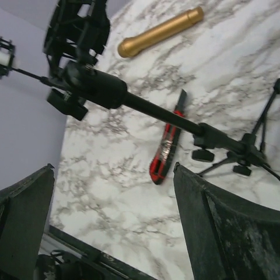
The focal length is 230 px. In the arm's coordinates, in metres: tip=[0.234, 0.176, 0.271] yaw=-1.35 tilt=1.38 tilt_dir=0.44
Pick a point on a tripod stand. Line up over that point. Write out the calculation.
Tripod stand: at (226, 146)
Going straight down, the gripper lands at: (267, 204)
Offset right in the image ≈ 0.014 m, ignoring height (the point only appears left of the landing spot because of the viewpoint)
Offset up in the image ≈ 0.049 m
Image right, in the arm's axes = (cos(yaw), sin(yaw)) = (cos(-1.35), sin(-1.35)) = (0.219, -0.976)
Image up, in the arm's axes = (-sin(yaw), cos(yaw)) = (0.976, 0.219)
Move = offset right * image right + offset up * image up = 0.014 * (0.219, -0.976) + 0.049 * (0.976, 0.219) = (0.051, -0.003) m
New position = tip + move = (0.234, 0.176) + (0.051, -0.003) = (0.285, 0.173) m
Length of the move = sqrt(0.051^2 + (-0.003)^2) = 0.051 m
Lined up to begin with (within 0.02 m)? 0.051 >= 0.02, so no
